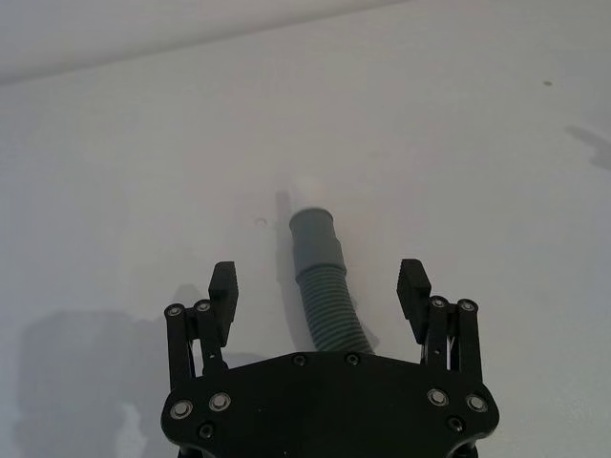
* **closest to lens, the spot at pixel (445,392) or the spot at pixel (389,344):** spot at pixel (445,392)
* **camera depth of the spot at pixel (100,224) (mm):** 228
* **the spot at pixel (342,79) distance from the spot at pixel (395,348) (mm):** 222
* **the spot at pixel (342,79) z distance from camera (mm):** 313
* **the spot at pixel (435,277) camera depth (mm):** 220
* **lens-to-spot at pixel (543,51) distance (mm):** 343
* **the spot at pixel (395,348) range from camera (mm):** 197
